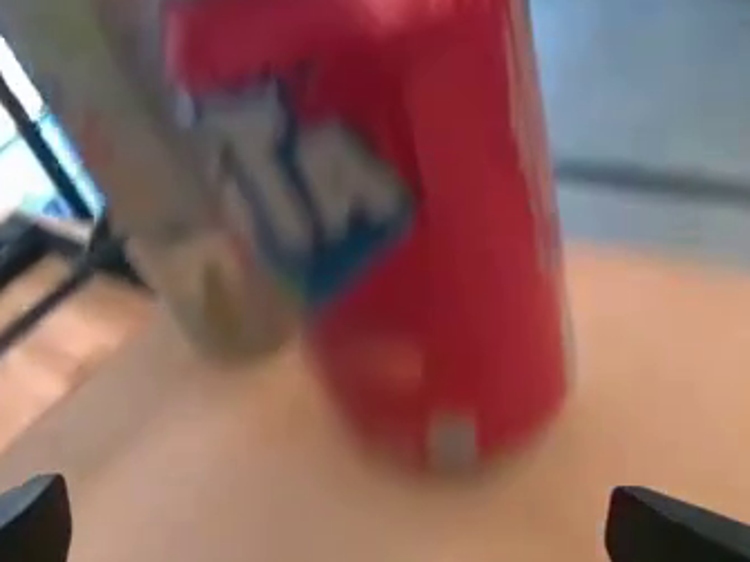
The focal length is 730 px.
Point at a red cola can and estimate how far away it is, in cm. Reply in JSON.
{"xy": [359, 83], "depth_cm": 11.1}
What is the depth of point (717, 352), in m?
0.175
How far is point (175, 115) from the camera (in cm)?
18.5
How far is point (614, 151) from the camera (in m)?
1.946
